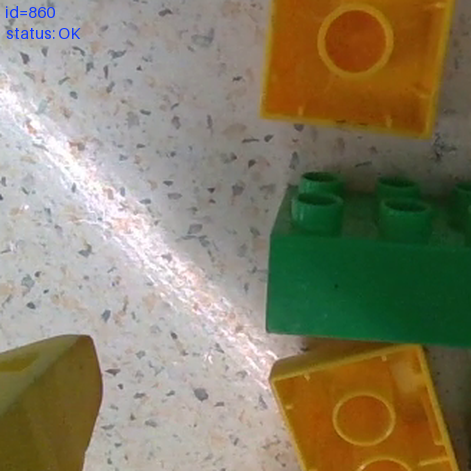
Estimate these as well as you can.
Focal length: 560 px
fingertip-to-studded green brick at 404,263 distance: 2 centimeters.
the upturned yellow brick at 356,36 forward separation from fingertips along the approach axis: 3 centimeters.
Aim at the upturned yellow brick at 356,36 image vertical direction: Up.
